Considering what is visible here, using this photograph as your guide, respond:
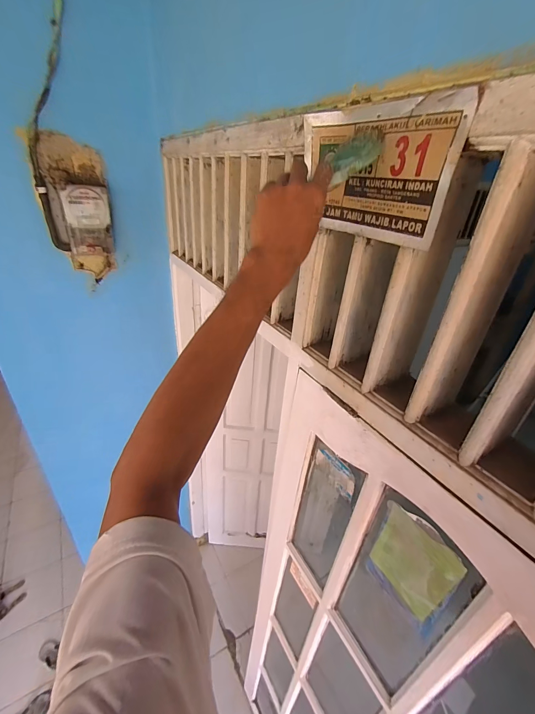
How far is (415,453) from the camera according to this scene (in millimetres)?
405

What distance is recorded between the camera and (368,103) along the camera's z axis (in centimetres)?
36.9

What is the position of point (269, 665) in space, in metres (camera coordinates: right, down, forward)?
(0.007, 1.135, 1.135)

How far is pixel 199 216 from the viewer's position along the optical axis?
2.993ft

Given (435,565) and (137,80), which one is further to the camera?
(137,80)

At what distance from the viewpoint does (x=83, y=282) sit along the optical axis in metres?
1.19

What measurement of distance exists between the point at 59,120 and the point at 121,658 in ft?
3.96

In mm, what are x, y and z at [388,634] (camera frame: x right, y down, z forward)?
(213, 488, 541)

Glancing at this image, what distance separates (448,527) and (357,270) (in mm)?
353

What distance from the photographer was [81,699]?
6.20 inches

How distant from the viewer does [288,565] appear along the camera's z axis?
81.1cm

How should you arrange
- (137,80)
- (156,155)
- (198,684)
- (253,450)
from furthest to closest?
1. (253,450)
2. (156,155)
3. (137,80)
4. (198,684)

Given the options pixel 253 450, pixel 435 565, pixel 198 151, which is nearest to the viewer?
pixel 435 565

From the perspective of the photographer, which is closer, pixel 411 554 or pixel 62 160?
pixel 411 554

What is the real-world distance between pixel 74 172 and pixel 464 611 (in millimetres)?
1357

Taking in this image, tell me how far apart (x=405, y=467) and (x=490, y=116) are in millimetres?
392

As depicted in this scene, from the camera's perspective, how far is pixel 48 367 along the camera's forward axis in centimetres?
120.1

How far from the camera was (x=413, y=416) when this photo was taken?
15.96 inches

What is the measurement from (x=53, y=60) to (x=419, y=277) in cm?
109.9

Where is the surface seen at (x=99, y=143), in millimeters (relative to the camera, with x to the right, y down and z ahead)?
(-514, -654, 943)

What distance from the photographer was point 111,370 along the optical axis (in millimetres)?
1383

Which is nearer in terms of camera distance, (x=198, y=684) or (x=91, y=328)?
(x=198, y=684)

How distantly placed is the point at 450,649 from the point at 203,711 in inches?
16.07
